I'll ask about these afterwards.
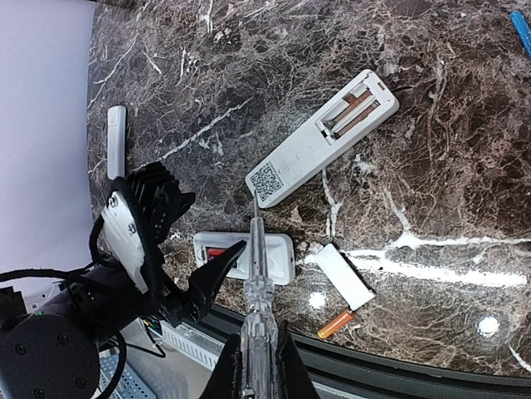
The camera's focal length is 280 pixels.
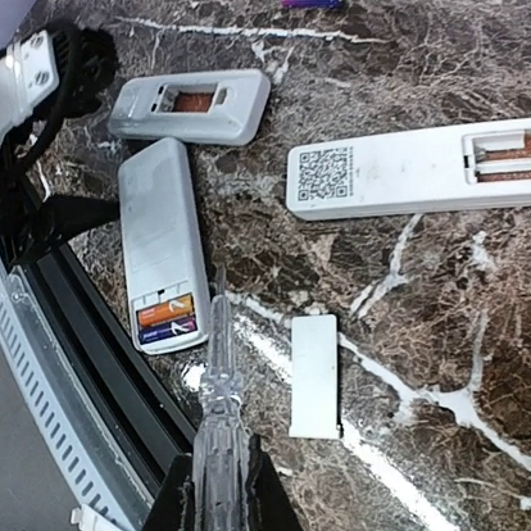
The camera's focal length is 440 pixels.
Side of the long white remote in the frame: left.
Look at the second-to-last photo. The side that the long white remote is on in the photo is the right.
